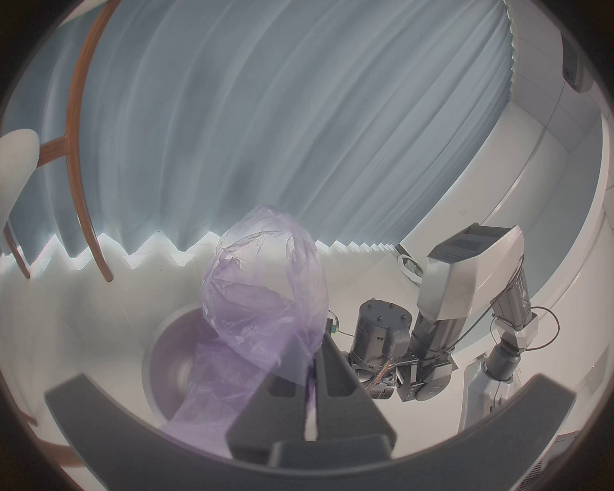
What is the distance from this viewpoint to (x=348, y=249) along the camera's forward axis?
4.582 feet

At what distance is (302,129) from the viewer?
43.4 centimetres

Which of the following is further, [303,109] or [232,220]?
[232,220]

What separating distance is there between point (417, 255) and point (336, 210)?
159.8 cm

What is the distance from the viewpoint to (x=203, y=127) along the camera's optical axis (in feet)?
1.10

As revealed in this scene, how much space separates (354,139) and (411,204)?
94.6 cm

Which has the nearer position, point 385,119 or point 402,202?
point 385,119

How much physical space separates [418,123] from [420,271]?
1.64 meters

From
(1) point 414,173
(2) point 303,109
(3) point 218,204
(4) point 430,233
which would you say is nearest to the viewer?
(2) point 303,109

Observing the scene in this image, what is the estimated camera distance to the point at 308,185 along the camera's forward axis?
68.8cm

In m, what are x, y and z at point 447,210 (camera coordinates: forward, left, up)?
(1.514, -1.605, 0.403)

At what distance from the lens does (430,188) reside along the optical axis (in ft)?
3.84

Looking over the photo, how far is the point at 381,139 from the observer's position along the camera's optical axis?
0.56 m

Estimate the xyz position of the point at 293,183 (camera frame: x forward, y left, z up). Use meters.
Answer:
(0.675, 0.056, 0.264)

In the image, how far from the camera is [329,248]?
127.7 cm

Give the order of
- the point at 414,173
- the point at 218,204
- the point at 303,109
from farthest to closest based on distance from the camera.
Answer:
the point at 414,173 > the point at 218,204 > the point at 303,109

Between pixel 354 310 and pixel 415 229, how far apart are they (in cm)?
151.9

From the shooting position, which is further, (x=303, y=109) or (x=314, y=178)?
(x=314, y=178)

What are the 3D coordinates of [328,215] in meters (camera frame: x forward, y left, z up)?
(0.891, -0.117, 0.166)

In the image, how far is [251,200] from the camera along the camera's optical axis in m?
0.60

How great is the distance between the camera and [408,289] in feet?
4.52

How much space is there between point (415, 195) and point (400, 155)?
1.895 ft

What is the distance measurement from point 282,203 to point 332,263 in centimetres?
58.1
